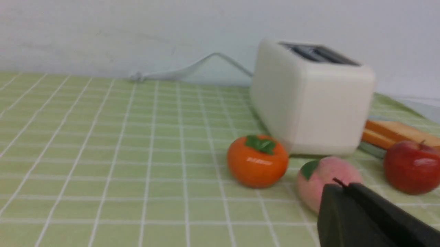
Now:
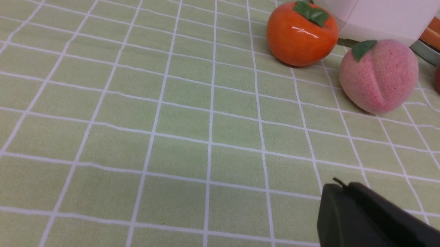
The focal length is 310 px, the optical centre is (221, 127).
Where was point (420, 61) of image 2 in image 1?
[369, 159]
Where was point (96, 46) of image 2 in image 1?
[78, 207]
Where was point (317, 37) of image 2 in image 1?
[269, 164]
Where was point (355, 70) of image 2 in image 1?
[307, 189]
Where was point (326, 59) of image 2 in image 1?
[286, 175]
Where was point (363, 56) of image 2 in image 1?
[311, 176]
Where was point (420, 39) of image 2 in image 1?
[363, 141]
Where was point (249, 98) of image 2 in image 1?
[222, 227]
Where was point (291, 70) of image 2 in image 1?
[257, 191]
